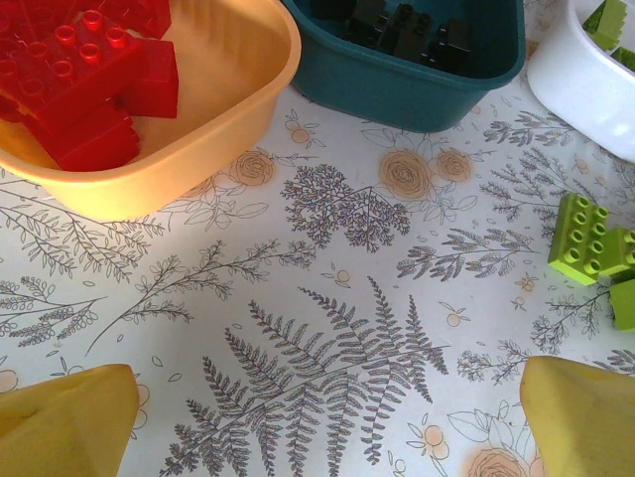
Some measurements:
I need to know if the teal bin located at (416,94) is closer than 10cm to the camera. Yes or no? No
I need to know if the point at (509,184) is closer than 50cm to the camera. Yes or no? Yes
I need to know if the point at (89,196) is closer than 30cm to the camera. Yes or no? Yes
